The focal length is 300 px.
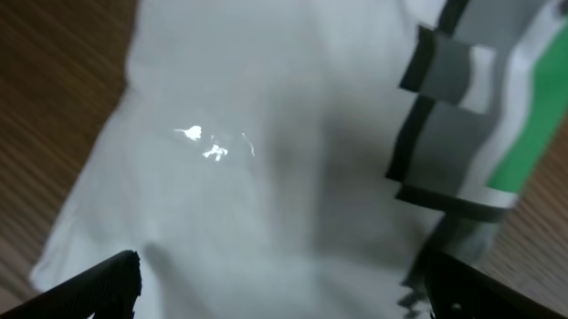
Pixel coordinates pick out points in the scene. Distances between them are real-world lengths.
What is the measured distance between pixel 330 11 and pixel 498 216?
9.1 cm

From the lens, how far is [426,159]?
9.4cm

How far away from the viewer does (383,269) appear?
4.23 inches

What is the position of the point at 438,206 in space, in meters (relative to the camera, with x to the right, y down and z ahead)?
(0.051, 0.015, 0.096)

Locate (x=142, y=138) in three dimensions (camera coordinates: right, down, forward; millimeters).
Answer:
(-61, -9, 128)

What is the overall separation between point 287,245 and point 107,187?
8.4 centimetres

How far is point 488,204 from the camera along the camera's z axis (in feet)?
0.31

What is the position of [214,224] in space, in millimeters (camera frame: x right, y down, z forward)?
(-29, 27, 122)

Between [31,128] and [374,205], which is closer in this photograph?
[374,205]

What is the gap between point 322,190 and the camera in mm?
110

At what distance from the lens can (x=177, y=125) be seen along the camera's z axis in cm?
12.6

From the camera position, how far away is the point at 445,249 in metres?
0.10

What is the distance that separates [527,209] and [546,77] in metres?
0.07

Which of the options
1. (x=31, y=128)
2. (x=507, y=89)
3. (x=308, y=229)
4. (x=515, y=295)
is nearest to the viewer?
(x=515, y=295)

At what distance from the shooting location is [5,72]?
13.0 cm

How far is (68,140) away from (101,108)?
2.4 centimetres

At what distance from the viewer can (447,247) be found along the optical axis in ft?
0.33

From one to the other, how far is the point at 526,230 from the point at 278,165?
0.11 metres

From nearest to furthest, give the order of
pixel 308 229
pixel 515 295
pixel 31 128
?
pixel 515 295 → pixel 308 229 → pixel 31 128

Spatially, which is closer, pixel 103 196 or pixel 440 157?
pixel 440 157

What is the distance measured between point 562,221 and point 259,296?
13.2 cm

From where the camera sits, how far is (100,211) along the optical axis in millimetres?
129
